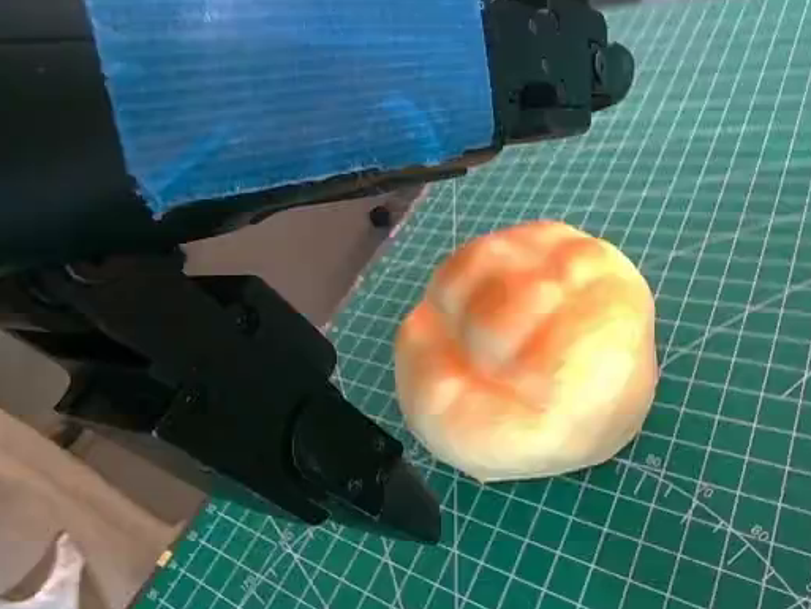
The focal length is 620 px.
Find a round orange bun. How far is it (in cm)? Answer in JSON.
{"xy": [525, 348], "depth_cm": 15.9}
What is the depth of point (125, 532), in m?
0.65
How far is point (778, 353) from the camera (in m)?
0.18
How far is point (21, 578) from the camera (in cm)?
50.9
